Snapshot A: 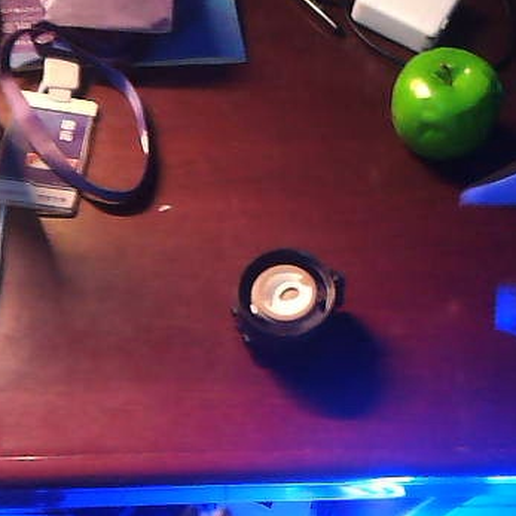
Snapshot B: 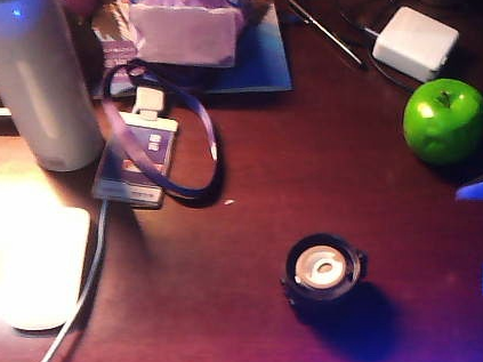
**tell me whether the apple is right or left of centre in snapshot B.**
right

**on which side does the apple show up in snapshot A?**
right

